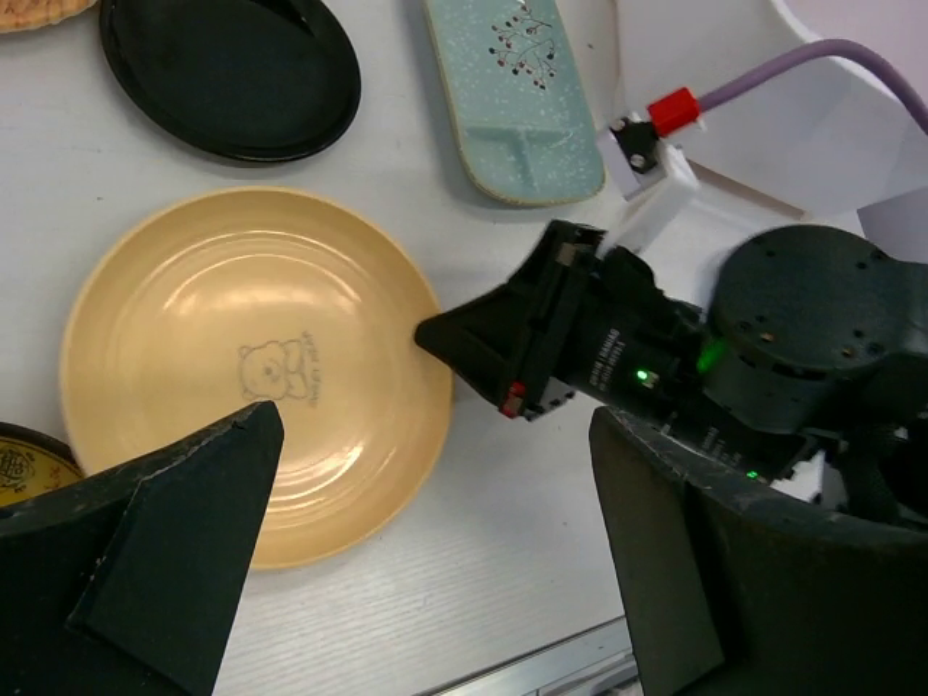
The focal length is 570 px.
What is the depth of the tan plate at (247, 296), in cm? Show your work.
Real span ~ 20.1 cm
Edges: (95, 271), (432, 464)
Span in pixels = sqrt((432 - 95)**2 + (464 - 271)**2) = 388 px
Depth = focal length * real span / span in pixels = 570 * 20.1 / 388 = 29.5 cm
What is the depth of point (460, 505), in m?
0.358
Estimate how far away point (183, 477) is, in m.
0.100
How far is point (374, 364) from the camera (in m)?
0.349
